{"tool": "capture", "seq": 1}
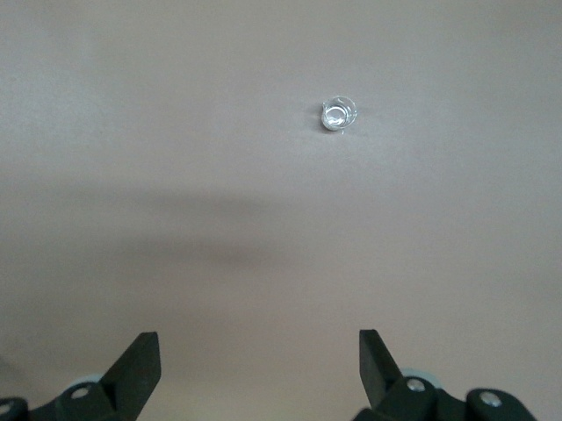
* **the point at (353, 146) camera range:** 56.1 cm.
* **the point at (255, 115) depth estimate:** 55.6 cm.
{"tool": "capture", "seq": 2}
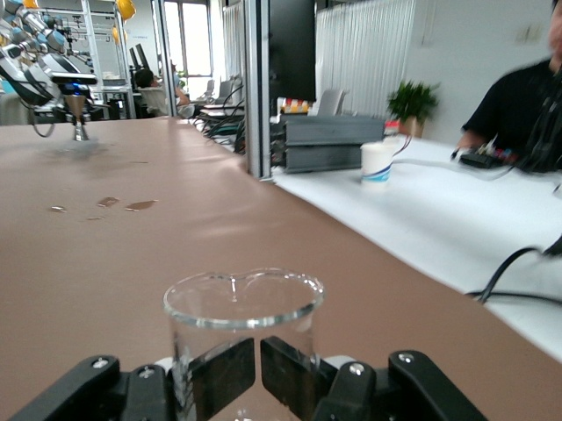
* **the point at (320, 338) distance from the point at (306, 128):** 57.3 cm.
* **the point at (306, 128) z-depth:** 78.2 cm.
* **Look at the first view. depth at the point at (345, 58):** 54.1 cm.
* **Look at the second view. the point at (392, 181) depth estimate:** 76.2 cm.
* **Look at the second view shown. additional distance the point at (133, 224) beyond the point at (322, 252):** 7.5 cm.
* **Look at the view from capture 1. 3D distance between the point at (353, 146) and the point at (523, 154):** 28.4 cm.
